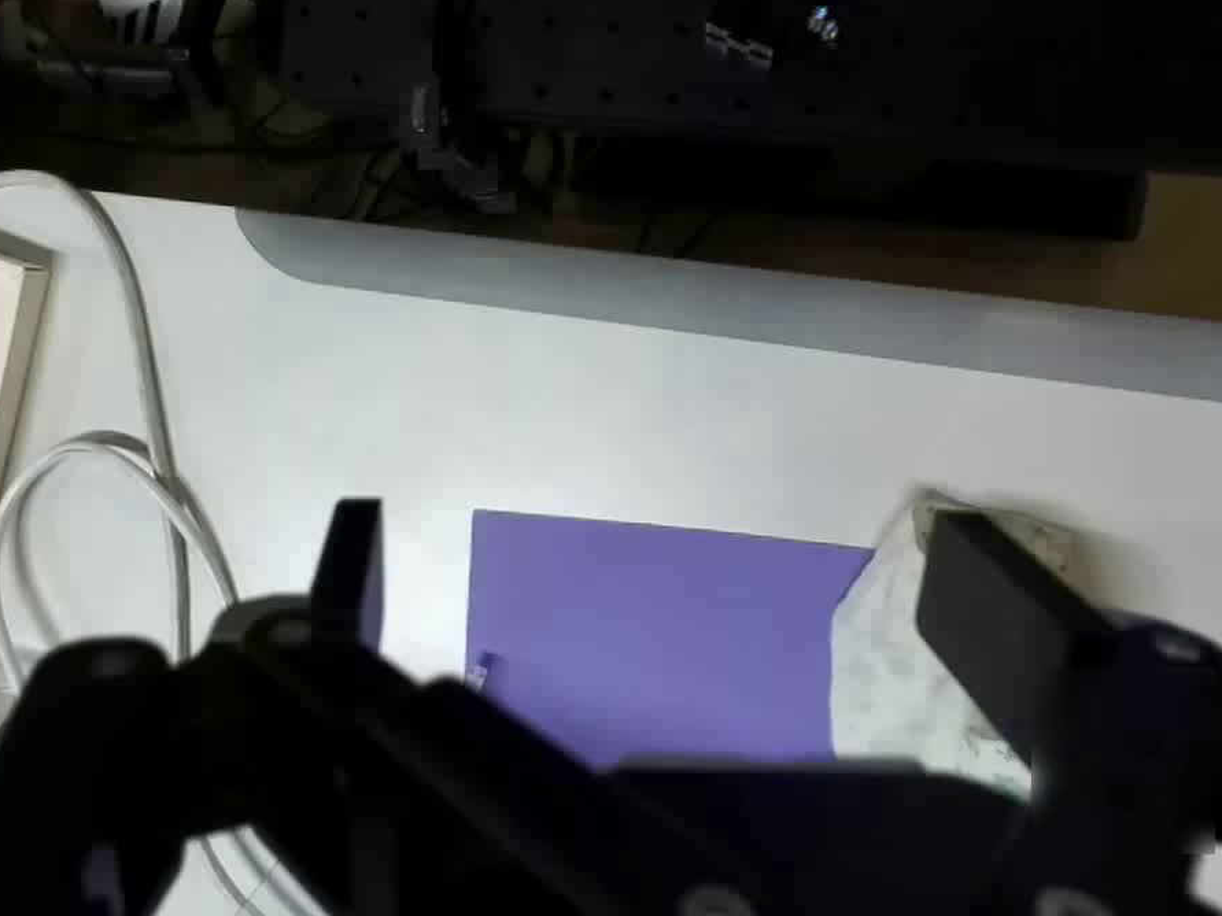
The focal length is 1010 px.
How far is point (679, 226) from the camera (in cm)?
105.8
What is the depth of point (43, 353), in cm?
58.4
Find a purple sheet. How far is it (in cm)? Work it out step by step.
Position in the image: (650, 625)
Edge pixels: (468, 633), (829, 665)
Span in the image = √((829 − 468)² + (665 − 633)²) = 362 px
Actual span ≈ 18.2 cm
Depth = focal length × actual span / span in the image = 1010 × 18.2 / 362 = 50.8 cm
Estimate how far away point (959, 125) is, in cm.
45.6
